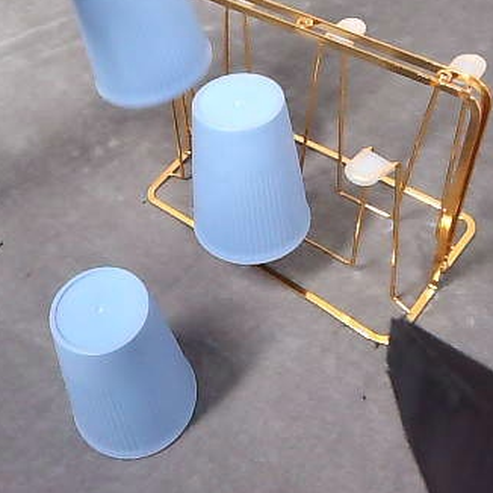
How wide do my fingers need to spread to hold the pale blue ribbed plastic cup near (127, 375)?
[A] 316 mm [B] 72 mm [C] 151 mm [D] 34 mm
B

